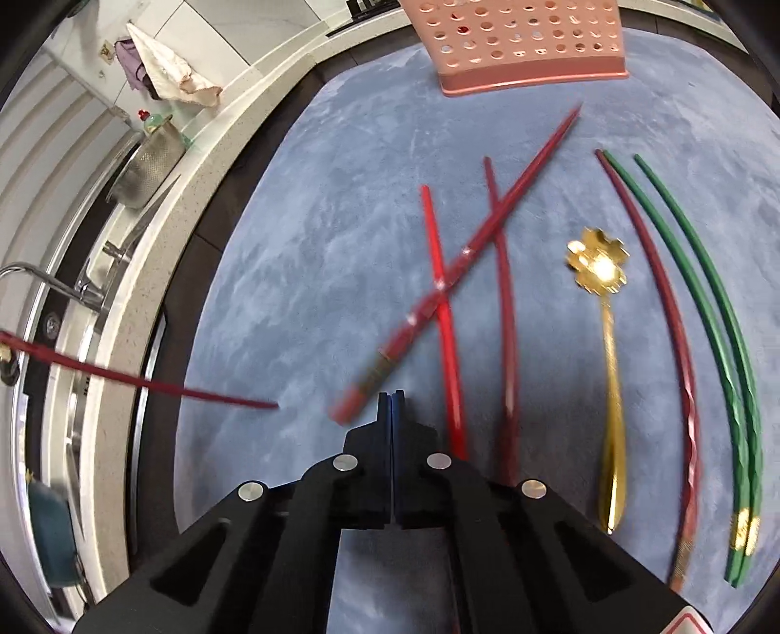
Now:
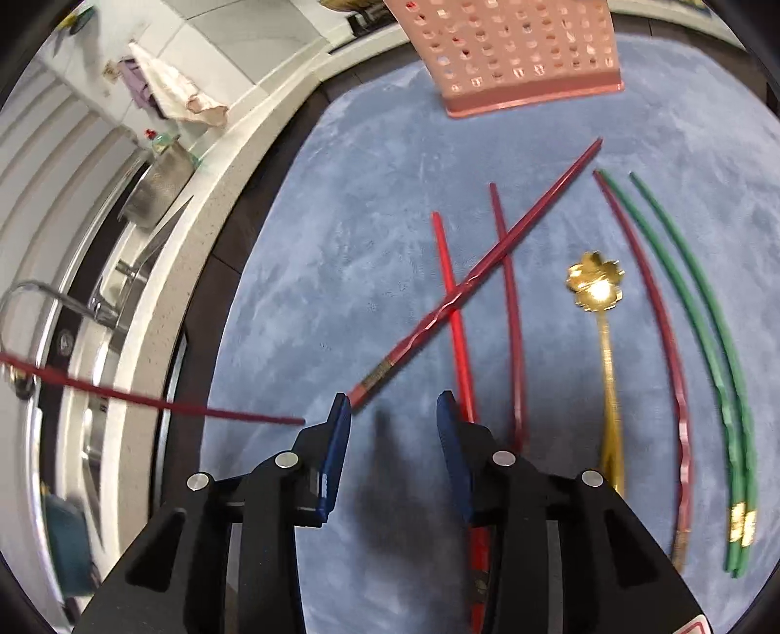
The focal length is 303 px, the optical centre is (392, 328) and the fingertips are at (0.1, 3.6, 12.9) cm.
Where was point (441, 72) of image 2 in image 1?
[439, 48]
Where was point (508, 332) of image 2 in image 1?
[500, 313]
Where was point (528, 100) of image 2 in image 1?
[528, 81]
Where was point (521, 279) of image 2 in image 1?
[516, 257]
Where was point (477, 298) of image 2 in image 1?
[468, 276]
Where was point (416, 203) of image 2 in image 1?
[406, 177]
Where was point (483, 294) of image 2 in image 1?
[475, 273]
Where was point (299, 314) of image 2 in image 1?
[278, 292]
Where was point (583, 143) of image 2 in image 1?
[585, 121]
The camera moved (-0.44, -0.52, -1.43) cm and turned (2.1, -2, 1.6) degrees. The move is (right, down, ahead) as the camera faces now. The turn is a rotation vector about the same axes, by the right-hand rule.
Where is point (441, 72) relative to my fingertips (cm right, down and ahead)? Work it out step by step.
In image 1: (439, 48)
Lens distortion: too large to triangulate
Depth ≈ 18.1 cm
Right of the camera ≈ 4.1 cm
Down from the camera ≈ -21.1 cm
From the fingertips = (right, down, depth) - fingertips = (4.1, -21.1, 18.1) - (0.1, 3.6, 12.9) = (4.0, -24.7, 5.2) cm
Would closing now pinch that exact spot? no
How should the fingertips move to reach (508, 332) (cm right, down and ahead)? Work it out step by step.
In image 1: (500, 313)
Lens distortion: too large to triangulate
Depth ≈ 13.7 cm
Right of the camera ≈ 5.5 cm
Down from the camera ≈ 0.2 cm
From the fingertips = (right, down, depth) - fingertips = (5.5, 0.2, 13.7) - (0.1, 3.6, 12.9) = (5.4, -3.4, 0.8) cm
Would closing now pinch that exact spot? no
